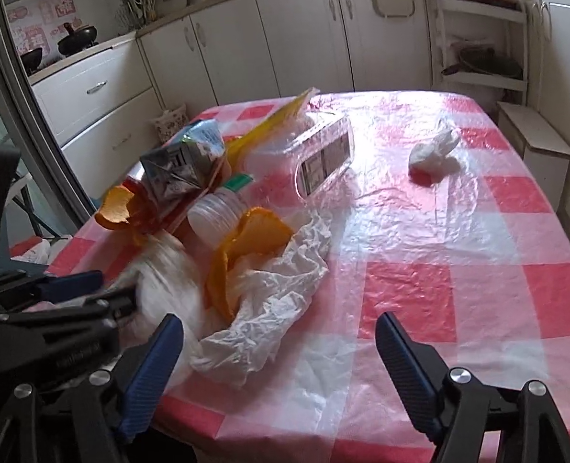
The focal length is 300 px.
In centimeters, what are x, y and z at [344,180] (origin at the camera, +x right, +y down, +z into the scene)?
(5.6, -4.8, 27.1)

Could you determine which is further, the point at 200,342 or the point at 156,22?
the point at 156,22

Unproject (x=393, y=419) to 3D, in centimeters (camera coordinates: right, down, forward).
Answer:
(5.1, 8.6, 10.9)

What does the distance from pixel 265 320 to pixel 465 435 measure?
0.115m

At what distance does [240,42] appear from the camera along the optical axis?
1.208 m

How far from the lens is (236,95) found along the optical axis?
1.424 meters

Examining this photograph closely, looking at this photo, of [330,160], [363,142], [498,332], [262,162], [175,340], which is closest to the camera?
[175,340]

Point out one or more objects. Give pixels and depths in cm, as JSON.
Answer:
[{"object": "crumpled white tissue", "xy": [434, 154], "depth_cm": 25.0}]

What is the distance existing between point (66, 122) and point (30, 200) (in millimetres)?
803

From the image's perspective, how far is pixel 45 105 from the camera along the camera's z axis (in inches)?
33.83

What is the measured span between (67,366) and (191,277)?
0.353ft

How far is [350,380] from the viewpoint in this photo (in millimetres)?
132

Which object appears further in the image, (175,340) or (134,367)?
(175,340)

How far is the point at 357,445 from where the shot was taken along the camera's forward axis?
104 mm

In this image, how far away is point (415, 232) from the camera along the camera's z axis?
20.2cm

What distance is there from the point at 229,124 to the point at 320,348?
0.402m

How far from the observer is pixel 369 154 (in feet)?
0.980

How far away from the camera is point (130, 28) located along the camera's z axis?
152.5 cm
